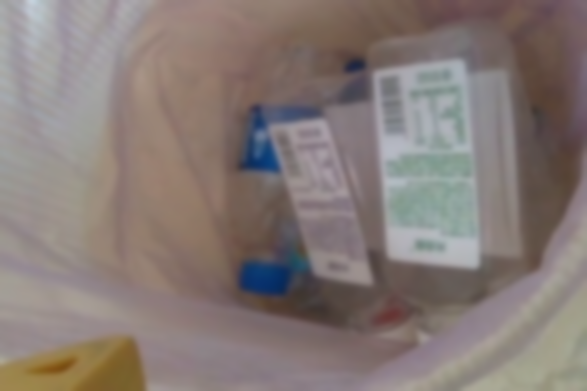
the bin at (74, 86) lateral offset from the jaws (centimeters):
left by 13.4
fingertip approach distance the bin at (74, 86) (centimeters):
18.9
